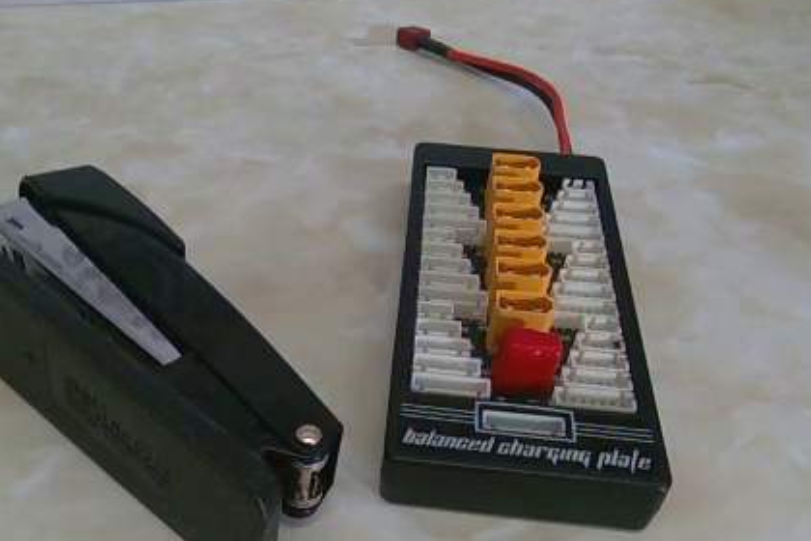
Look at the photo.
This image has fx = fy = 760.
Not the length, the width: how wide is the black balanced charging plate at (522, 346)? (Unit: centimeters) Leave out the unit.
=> 6.7
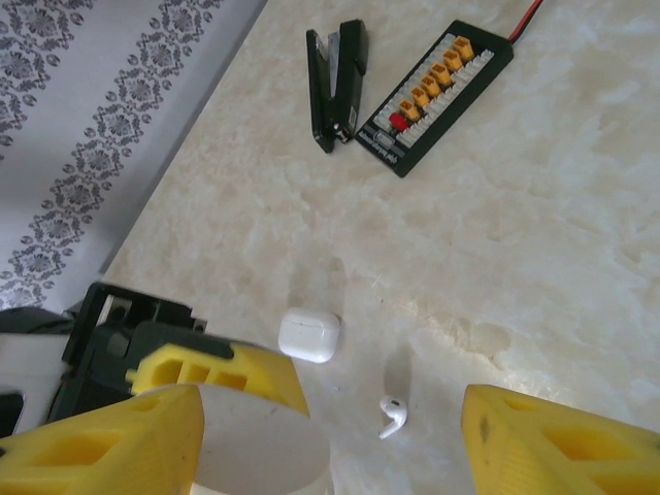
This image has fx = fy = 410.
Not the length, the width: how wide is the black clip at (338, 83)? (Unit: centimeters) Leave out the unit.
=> 5.7
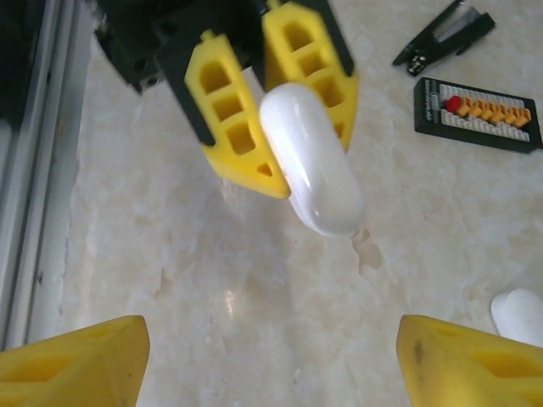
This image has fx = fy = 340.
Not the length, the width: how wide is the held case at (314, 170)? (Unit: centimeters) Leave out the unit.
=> 2.3
